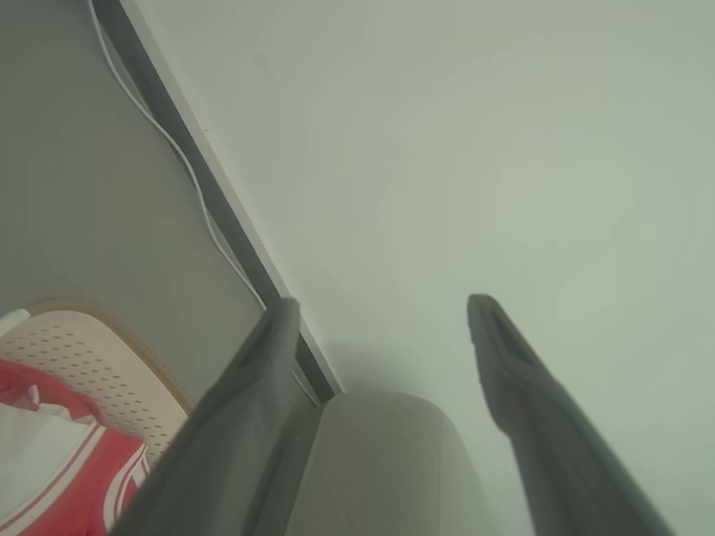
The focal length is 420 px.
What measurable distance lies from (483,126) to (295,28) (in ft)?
0.968

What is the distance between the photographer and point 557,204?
0.626m

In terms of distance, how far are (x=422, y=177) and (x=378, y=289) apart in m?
0.241

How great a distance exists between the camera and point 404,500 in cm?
59.5

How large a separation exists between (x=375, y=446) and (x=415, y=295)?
0.904 ft

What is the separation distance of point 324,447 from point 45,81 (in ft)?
2.178

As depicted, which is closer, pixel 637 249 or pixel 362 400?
pixel 637 249

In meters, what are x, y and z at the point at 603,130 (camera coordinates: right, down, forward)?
(0.340, -0.191, 0.554)

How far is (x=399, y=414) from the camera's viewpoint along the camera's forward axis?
735 millimetres

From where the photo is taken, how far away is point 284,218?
0.772 meters

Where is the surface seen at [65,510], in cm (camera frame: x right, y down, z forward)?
(-26.2, 21.9, 38.1)

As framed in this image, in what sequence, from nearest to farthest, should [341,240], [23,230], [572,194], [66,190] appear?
1. [23,230]
2. [66,190]
3. [572,194]
4. [341,240]

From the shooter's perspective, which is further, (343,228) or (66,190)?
(343,228)

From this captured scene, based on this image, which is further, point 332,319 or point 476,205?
point 332,319

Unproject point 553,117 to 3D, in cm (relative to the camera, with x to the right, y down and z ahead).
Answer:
(27.2, -20.9, 56.2)

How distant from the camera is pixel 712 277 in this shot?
61.9 cm

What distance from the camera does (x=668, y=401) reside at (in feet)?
2.519

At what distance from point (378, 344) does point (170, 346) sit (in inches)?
16.02

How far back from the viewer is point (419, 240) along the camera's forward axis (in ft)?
2.373

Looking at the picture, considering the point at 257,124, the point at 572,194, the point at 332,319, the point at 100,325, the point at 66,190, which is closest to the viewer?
the point at 100,325

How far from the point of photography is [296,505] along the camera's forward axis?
25.39 inches

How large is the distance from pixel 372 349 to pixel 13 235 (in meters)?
0.625

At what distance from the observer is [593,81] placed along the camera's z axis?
1.725 ft
